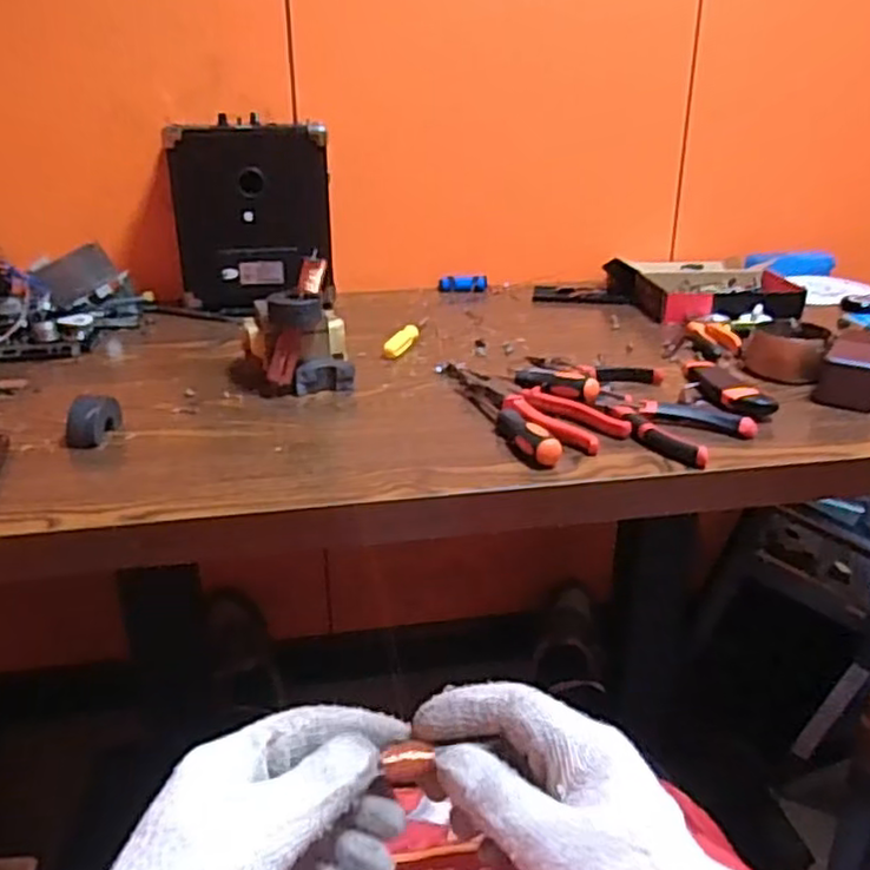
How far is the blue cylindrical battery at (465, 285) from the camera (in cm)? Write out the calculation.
Edge pixels: (438, 284), (488, 283)
True size parallel to the image plane ≈ 7.8 cm
Apparent size = √((488 − 438)² + (284 − 283)²) = 50 px
Focal length ≈ 790 px
Depth = focal length × true size / apparent size = 790 × 7.8 / 50 = 123.2 cm
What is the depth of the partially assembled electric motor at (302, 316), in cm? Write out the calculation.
Edge pixels: (314, 251), (314, 394)
True size parallel to the image plane ≈ 14.8 cm
Apparent size = 394 − 251 = 143 px
Depth = focal length × true size / apparent size = 790 × 14.8 / 143 = 81.8 cm
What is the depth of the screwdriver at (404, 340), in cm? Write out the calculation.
Edge pixels: (383, 358), (426, 321)
True size parallel to the image plane ≈ 7.1 cm
Apparent size = √((426 − 383)² + (358 − 321)²) = 57 px
Depth = focal length × true size / apparent size = 790 × 7.1 / 57 = 98.4 cm
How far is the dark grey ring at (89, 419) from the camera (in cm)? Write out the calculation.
Edge pixels: (65, 422), (122, 422)
True size parallel to the image plane ≈ 5.2 cm
Apparent size = 122 − 65 = 57 px
Depth = focal length × true size / apparent size = 790 × 5.2 / 57 = 72.1 cm
